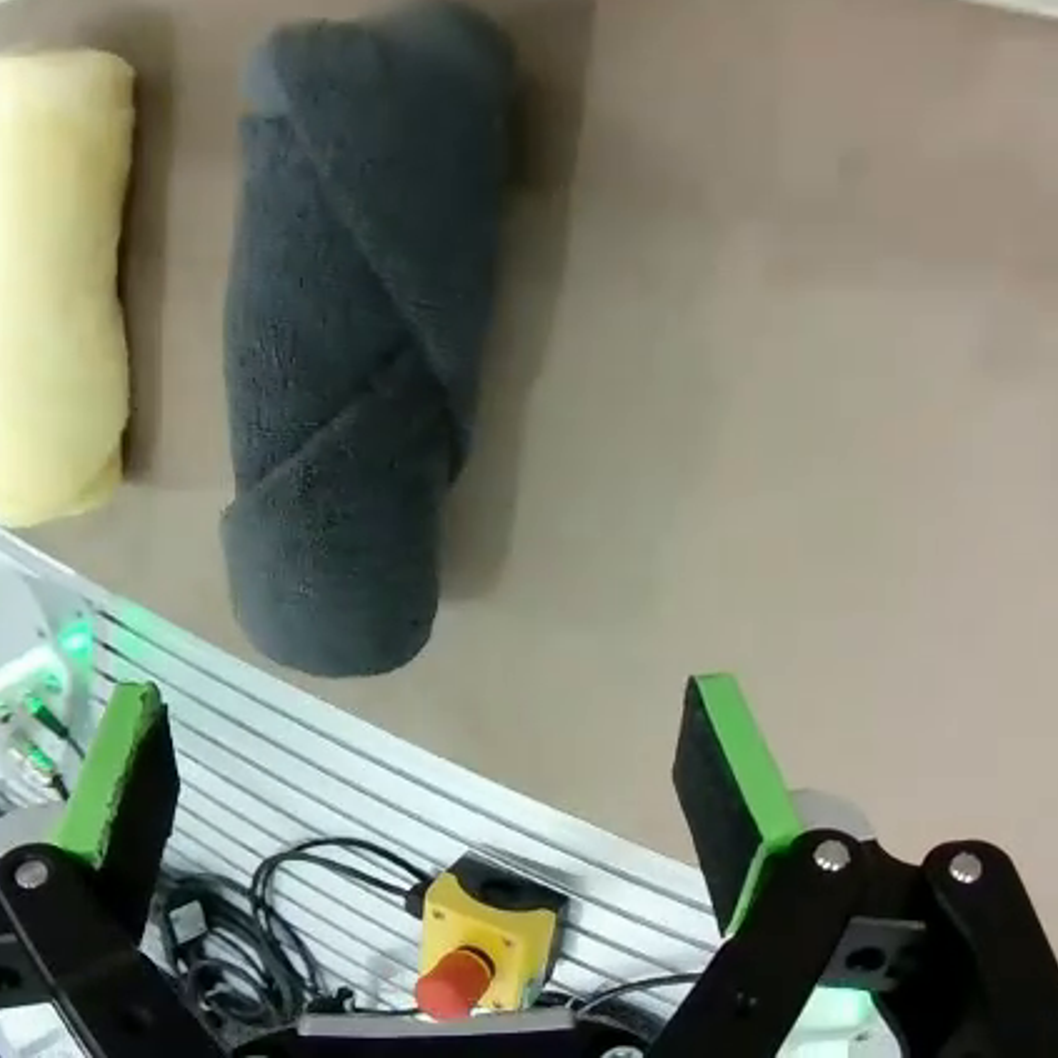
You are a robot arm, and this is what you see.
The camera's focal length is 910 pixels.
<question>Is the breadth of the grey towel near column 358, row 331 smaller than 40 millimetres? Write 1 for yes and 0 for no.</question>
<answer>0</answer>
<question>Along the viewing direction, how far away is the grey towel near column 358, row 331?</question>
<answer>Close to 265 millimetres.</answer>
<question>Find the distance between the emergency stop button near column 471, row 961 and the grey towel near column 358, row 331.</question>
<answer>About 407 millimetres.</answer>
